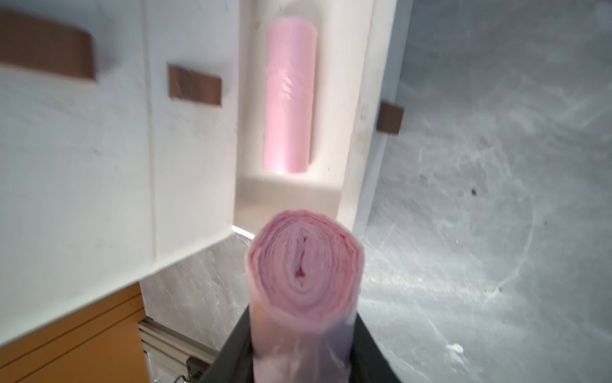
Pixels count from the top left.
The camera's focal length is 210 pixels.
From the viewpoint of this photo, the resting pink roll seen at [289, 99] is 8 inches away.
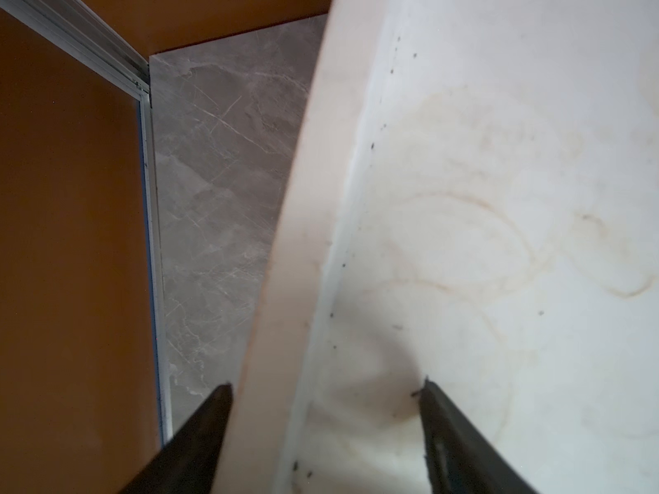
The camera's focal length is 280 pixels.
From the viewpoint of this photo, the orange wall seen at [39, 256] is 11 inches away.
